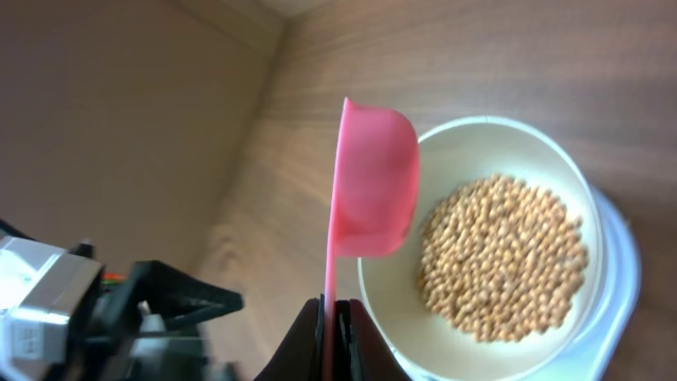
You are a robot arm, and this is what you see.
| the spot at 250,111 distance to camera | 904mm |
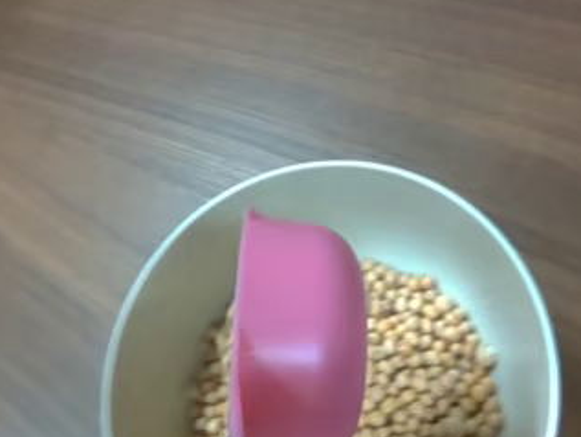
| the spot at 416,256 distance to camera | 258mm |
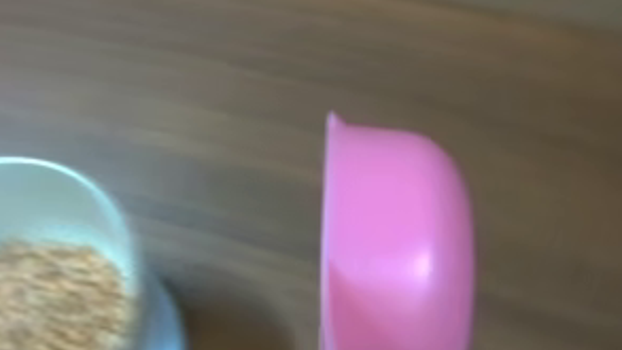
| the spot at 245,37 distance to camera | 531mm |
